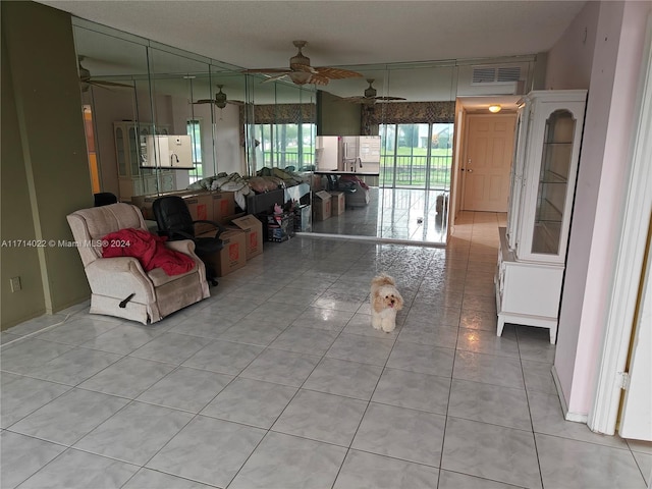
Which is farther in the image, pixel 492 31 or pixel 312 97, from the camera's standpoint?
pixel 312 97

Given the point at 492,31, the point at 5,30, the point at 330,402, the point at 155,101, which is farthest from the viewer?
the point at 155,101

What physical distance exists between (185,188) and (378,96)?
2.97m

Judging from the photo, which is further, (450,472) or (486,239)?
(486,239)

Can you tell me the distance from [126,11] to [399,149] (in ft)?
12.7

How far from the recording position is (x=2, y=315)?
3459mm

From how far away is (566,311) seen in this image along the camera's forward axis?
2.67 metres

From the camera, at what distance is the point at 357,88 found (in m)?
6.62

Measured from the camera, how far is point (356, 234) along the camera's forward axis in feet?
22.5

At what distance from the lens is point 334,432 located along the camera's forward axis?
2281 millimetres

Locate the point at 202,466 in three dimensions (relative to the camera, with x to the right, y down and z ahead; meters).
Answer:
(-0.58, 1.03, 2.04)

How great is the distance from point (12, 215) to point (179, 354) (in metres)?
1.79

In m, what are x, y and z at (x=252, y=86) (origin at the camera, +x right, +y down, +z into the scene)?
(-1.12, -2.40, 6.63)

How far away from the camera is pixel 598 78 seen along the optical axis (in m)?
2.37

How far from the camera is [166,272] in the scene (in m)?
3.66

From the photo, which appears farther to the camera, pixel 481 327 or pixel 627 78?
pixel 481 327

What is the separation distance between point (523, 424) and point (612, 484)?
18.7 inches

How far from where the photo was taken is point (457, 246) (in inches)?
251

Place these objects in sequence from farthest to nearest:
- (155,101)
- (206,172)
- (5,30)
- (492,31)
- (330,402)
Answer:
(206,172)
(155,101)
(492,31)
(5,30)
(330,402)

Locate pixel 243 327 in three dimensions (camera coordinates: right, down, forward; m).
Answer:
(-0.67, 0.68, 3.57)

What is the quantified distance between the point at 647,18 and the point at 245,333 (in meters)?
3.07

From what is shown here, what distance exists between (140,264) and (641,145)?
11.1 ft

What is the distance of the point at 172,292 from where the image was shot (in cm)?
372
